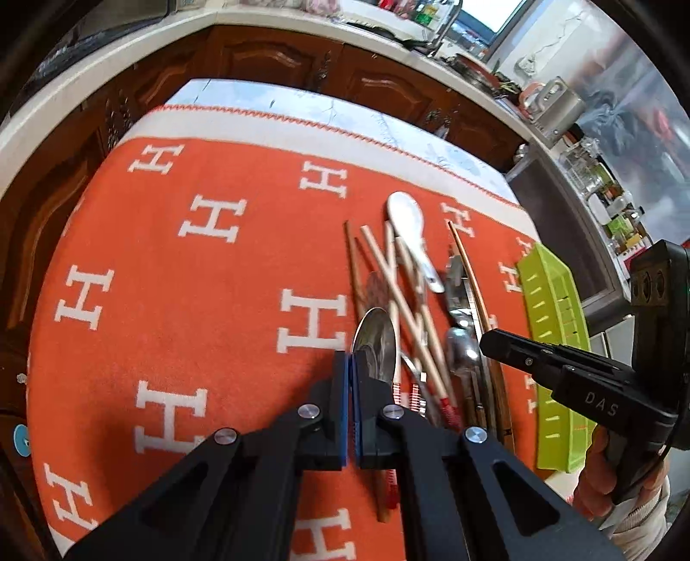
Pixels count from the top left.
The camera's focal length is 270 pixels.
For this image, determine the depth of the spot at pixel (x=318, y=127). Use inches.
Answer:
I'd estimate 11.4 inches.
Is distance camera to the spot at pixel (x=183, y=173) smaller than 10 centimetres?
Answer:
No
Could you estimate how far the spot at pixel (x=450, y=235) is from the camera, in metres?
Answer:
The depth is 0.284 metres.
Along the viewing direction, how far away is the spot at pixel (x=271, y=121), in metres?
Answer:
Roughly 0.265 metres.
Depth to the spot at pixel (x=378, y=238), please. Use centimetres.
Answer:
Roughly 23.7 centimetres.
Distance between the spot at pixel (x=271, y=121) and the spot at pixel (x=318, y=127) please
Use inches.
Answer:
Looks like 2.4 inches.
